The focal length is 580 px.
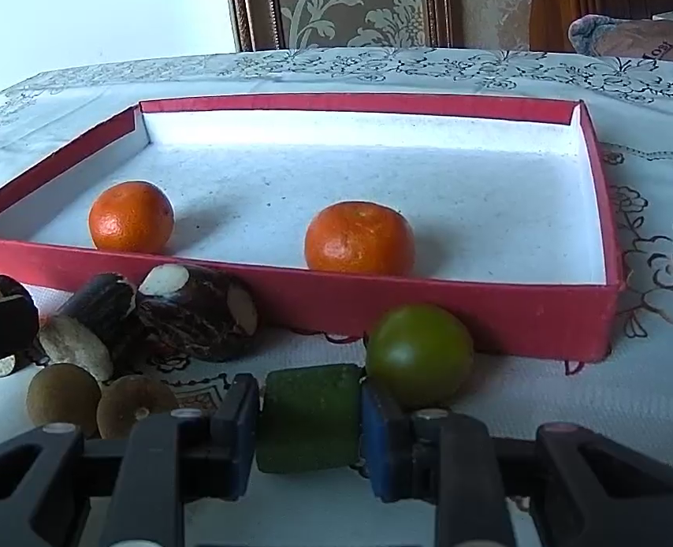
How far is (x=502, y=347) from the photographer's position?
0.666 feet

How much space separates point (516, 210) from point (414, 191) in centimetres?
5.8

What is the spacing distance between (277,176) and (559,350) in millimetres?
212

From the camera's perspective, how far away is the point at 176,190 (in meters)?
0.353

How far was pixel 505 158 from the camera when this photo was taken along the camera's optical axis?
0.339 metres

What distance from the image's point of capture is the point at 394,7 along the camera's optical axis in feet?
3.281

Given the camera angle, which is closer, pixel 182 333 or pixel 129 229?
pixel 182 333

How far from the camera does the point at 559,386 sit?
0.629 ft

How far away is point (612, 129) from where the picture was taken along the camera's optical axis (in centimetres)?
37.4

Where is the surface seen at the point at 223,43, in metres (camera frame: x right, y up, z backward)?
(-0.196, 0.401, -0.959)

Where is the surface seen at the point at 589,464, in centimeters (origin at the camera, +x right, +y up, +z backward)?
(3.8, -2.9, -7.9)

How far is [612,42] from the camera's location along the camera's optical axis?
0.947 meters

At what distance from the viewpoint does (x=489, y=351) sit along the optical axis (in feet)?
0.674

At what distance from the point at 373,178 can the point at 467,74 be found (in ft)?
0.798

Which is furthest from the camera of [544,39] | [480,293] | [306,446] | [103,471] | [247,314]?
[544,39]

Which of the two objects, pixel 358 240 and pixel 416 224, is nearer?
pixel 358 240

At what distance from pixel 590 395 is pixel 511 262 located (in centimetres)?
8.2

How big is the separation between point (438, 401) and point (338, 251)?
0.073 metres

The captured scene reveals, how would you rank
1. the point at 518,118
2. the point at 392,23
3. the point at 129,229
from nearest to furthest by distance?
the point at 129,229 → the point at 518,118 → the point at 392,23

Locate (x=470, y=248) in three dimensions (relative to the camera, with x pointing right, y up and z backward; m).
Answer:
(0.062, 0.011, -0.265)

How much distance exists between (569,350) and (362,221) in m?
0.093

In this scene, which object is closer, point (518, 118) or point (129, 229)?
point (129, 229)

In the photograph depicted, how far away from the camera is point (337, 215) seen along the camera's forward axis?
0.235 metres
